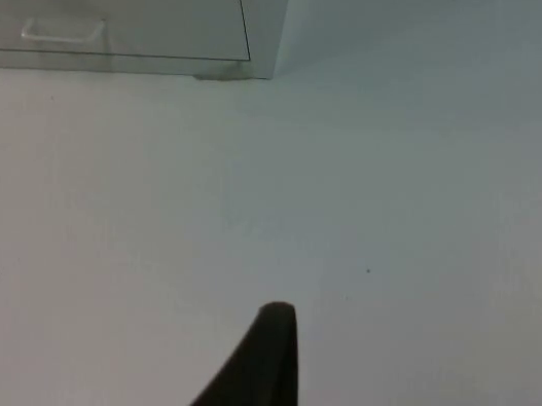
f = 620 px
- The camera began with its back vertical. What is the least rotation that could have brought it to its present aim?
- 52°
